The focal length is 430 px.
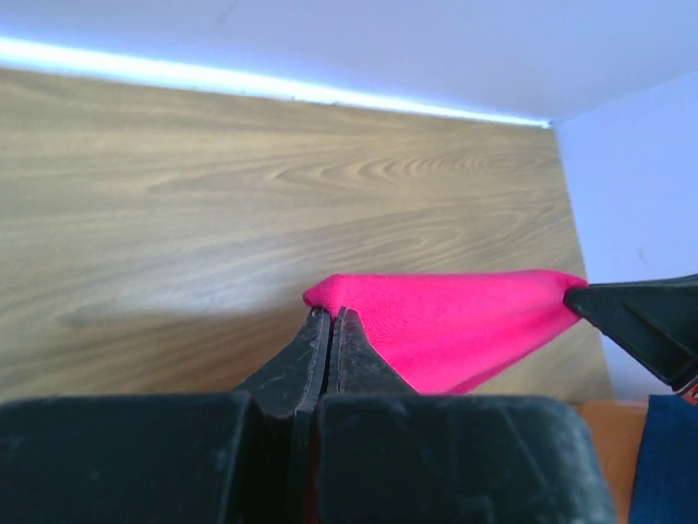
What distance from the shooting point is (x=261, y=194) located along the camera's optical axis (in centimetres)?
32.2

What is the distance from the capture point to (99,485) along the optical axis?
0.099ft

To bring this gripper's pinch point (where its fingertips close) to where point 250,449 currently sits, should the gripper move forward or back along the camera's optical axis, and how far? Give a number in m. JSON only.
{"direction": "back", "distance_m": 0.108}

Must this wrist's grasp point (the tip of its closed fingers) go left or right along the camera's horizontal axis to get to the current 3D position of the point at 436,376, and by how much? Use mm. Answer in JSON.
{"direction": "right", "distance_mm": 44}

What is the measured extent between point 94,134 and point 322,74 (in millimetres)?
188

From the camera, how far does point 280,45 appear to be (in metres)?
0.297

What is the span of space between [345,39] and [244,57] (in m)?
0.073

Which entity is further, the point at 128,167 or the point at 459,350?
the point at 128,167

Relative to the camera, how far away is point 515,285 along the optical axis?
0.251m

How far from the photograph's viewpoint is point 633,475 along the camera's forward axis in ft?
1.581

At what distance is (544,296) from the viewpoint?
0.275 meters

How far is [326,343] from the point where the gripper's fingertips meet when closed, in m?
0.042

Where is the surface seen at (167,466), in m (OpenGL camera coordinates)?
(-0.013, -0.014, -0.031)

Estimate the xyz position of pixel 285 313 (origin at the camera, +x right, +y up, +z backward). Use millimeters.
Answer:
(-50, -34, -321)

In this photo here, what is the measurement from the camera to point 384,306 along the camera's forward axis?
0.561 feet

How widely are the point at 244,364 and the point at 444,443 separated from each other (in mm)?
279

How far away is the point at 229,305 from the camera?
11.52 inches

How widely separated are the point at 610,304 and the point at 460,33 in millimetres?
232

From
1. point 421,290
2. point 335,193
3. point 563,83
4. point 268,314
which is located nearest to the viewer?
point 421,290

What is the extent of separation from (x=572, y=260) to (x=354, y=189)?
480 millimetres

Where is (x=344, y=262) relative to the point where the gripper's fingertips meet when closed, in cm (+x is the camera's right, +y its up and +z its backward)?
(-0.1, 2.1, -21.8)

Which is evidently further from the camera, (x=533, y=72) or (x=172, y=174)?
(x=533, y=72)

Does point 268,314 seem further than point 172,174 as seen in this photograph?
Yes

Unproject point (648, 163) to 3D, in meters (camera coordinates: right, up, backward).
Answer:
(0.468, 0.165, -0.667)

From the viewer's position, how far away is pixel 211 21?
25.1 centimetres

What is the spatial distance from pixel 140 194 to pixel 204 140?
6.3cm

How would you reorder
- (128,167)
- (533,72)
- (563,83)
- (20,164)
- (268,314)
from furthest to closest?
(563,83), (533,72), (268,314), (128,167), (20,164)
